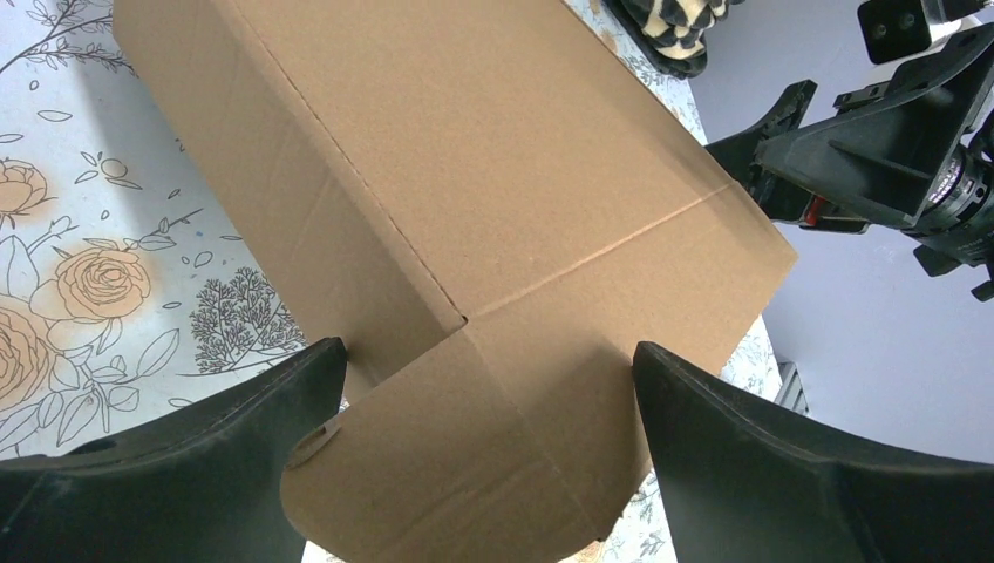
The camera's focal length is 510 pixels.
<question>Distance the end effector must still advance to draw even with the cardboard at x=495, y=223? A rough figure will do. Reply in plain English.</question>
<answer>Roughly 31 millimeters.</answer>
